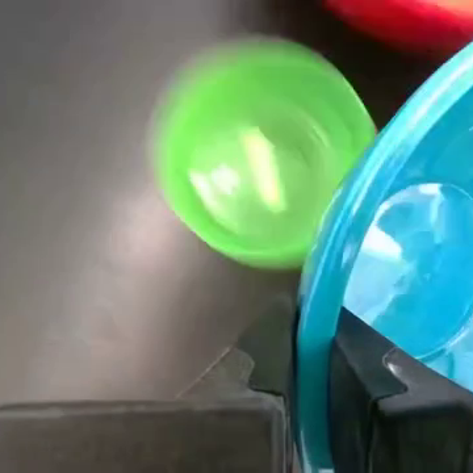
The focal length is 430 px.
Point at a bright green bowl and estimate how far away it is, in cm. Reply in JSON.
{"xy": [266, 132], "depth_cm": 27.3}
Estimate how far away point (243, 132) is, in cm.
27.4
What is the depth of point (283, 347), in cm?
7.5
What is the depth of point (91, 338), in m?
0.261
